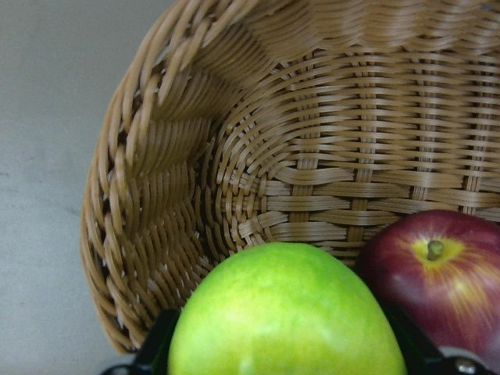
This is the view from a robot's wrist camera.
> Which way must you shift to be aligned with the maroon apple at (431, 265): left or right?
right
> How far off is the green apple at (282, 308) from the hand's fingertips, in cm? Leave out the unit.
4.7
